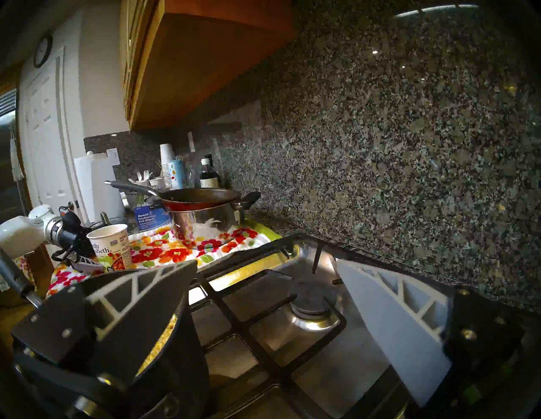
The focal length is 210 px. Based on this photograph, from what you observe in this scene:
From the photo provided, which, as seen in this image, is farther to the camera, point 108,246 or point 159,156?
point 159,156

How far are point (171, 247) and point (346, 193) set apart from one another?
446mm

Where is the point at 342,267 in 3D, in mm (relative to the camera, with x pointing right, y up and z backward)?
(38, -30, -100)

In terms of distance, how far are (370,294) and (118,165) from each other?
1.650 metres

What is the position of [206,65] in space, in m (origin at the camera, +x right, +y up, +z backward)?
(-0.162, 0.383, -0.514)

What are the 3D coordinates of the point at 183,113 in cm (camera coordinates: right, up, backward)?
(-46.4, 52.1, -108.8)

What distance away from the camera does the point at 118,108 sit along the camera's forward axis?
126.0 cm

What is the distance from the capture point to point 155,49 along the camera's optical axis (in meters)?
0.366

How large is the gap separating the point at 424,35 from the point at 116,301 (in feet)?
1.393

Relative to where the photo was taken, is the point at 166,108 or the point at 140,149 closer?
the point at 166,108

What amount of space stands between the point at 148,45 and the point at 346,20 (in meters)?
0.407

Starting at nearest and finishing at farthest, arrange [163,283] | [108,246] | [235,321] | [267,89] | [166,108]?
1. [163,283]
2. [235,321]
3. [108,246]
4. [267,89]
5. [166,108]

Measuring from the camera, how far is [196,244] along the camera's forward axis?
49.7cm

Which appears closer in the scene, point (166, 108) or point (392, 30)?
point (392, 30)

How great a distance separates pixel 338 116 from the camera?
38.4 cm

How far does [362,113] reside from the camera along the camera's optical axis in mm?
343

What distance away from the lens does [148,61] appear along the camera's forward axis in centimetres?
41.7

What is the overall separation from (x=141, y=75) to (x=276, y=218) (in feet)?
1.871

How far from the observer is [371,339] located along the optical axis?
0.199 metres

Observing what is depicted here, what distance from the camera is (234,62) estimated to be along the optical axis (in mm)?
516

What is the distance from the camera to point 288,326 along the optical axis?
0.236 metres

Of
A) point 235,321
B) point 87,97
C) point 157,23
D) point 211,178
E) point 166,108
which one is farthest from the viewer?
point 87,97

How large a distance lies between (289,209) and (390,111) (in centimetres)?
34.9
